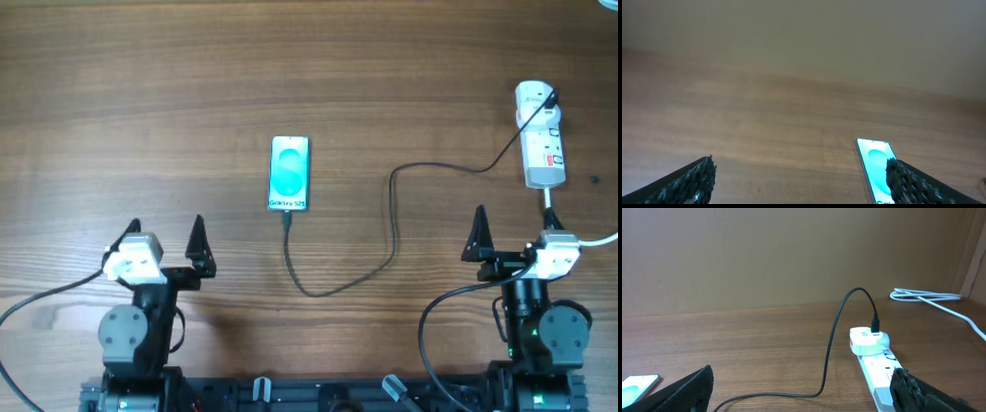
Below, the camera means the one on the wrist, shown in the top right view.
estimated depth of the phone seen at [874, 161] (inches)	12.4
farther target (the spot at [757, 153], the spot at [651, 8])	spot at [651, 8]
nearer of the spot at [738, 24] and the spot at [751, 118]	spot at [751, 118]
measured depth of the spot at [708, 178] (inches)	3.5
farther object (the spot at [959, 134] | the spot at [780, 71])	spot at [780, 71]
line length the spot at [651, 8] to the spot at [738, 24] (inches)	9.2
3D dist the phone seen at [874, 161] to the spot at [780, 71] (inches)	15.6
